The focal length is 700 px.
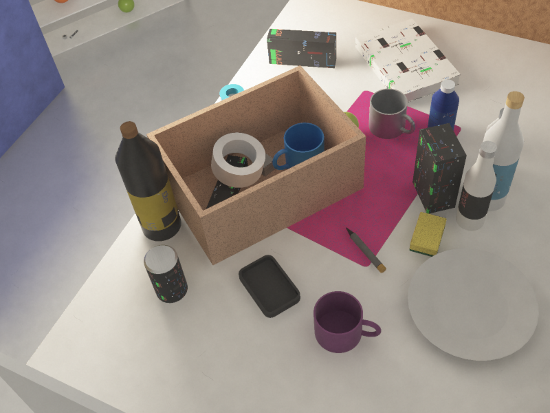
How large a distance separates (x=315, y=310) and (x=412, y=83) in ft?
2.259

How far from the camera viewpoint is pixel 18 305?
7.344ft

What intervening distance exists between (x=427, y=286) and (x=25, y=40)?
186.1 cm

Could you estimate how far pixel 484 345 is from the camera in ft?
4.270

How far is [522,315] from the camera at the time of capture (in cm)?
133.0

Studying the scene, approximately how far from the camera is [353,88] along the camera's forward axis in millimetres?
1754

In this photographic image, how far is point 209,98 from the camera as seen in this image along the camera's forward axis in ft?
9.034

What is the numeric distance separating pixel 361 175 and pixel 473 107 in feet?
1.238

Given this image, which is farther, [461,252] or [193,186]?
[193,186]

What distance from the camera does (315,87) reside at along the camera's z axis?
1520 mm

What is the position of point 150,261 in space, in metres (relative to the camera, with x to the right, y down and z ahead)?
(-0.239, 0.105, 1.334)

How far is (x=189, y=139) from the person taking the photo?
153.1 centimetres

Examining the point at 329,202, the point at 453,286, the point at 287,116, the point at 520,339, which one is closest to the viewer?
the point at 520,339

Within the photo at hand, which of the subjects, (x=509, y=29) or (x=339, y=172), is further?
(x=509, y=29)

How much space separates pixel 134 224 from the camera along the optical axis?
1.543 metres

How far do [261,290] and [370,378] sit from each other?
0.927ft

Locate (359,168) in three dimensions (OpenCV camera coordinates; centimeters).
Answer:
(18.2, -8.2, 149.5)
